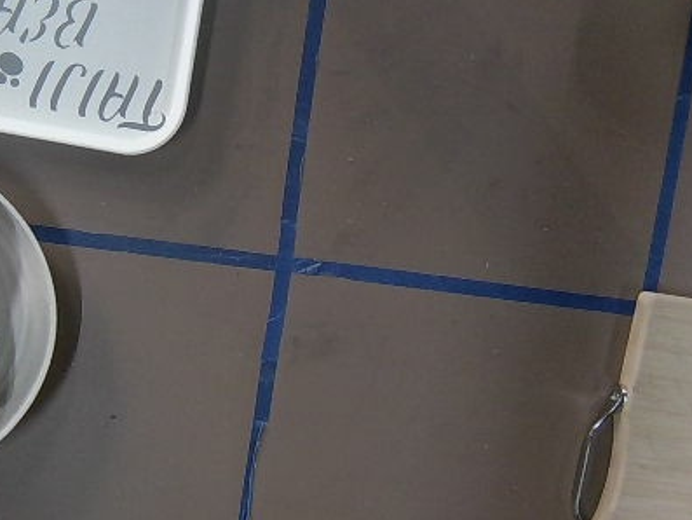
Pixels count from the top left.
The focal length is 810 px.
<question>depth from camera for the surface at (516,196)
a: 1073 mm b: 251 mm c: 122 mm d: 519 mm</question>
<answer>d</answer>
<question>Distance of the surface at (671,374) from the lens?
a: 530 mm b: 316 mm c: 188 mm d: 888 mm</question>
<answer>a</answer>
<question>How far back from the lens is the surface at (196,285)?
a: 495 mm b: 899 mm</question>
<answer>a</answer>
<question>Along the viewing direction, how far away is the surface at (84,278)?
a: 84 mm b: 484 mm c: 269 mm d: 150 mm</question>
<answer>b</answer>
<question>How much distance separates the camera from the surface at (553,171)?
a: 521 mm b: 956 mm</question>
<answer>a</answer>
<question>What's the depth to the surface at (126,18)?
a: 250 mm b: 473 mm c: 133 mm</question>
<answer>b</answer>
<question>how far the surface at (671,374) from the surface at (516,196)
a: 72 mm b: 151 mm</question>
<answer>b</answer>
